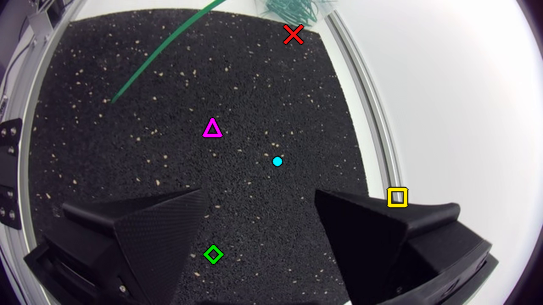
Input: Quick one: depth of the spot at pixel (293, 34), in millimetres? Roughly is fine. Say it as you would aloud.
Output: three hundred seventy-four millimetres
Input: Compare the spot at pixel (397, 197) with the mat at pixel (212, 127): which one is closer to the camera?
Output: the mat at pixel (212, 127)
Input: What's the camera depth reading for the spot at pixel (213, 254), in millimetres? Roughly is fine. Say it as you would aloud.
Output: two hundred one millimetres
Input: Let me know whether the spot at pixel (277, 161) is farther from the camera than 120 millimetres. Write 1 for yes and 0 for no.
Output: 1
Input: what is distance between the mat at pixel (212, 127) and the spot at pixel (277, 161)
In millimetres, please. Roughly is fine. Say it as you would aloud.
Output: one hundred one millimetres
